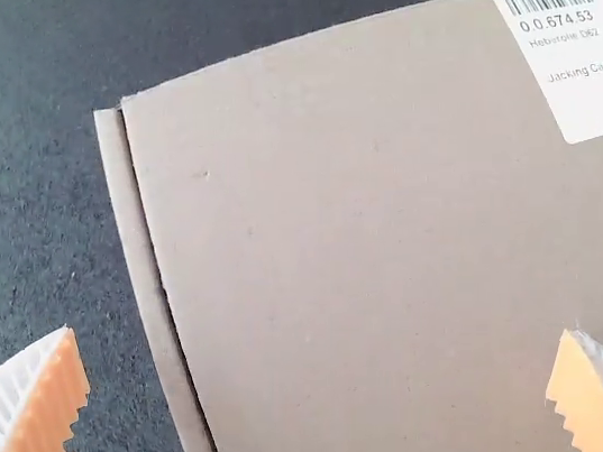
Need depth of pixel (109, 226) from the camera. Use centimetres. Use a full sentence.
The depth of pixel (109, 226) is 22.2 cm.

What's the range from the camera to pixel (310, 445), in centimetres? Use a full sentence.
The range from the camera to pixel (310, 445) is 11.9 cm.

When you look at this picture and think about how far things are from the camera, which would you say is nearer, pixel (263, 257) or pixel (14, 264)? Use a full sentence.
Of pixel (263, 257) and pixel (14, 264), the one in front from the camera's view is pixel (263, 257).

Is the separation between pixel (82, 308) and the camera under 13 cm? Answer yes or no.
no

